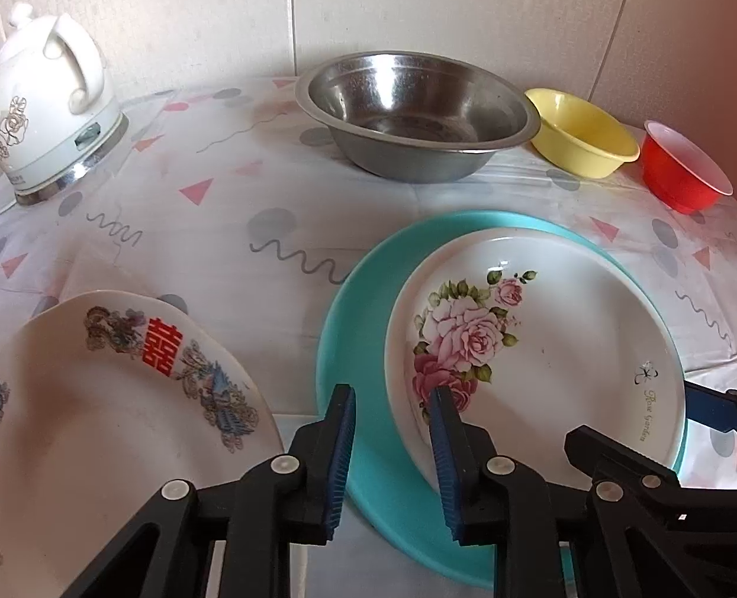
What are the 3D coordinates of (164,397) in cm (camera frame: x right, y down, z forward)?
(-8.6, 4.1, 13.2)

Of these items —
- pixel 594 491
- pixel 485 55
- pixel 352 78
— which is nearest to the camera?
pixel 594 491

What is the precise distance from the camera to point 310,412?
0.503 feet

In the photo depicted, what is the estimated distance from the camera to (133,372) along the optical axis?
13.6 cm

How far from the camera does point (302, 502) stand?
0.229 ft

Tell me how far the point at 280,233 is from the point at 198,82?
0.294 metres

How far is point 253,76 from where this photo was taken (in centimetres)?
34.9

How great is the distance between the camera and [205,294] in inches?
7.29

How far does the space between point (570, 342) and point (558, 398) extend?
0.032 metres

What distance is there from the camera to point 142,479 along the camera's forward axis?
123 millimetres

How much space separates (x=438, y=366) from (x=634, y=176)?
0.304m

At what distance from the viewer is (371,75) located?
0.890ft

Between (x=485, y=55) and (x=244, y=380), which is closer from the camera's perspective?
(x=244, y=380)

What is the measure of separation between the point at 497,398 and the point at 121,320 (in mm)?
175

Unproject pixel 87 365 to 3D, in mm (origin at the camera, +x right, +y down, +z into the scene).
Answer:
(-137, 32, 135)

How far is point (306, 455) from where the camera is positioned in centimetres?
8.4

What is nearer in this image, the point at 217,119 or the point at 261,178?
the point at 261,178

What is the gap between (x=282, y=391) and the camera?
0.158 m

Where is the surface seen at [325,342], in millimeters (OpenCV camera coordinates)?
(-19, 19, 160)

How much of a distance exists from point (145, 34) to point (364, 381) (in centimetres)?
43.3

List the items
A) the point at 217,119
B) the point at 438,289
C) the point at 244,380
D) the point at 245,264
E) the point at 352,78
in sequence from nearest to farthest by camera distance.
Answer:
the point at 244,380
the point at 438,289
the point at 245,264
the point at 352,78
the point at 217,119

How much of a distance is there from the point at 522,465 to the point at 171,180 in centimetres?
28.2

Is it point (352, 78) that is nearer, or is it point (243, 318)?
point (243, 318)
